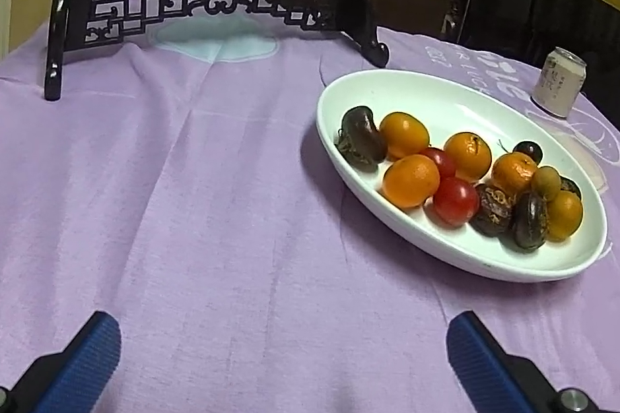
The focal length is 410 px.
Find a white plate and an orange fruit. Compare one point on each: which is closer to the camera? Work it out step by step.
White plate: at (448, 108), depth ≈ 37.6 cm
Orange fruit: at (412, 180), depth ≈ 24.1 cm
Depths: 24.1 < 37.6
Answer: orange fruit
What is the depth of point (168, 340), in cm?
17.7
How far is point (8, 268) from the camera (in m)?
0.19
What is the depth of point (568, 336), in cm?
20.4
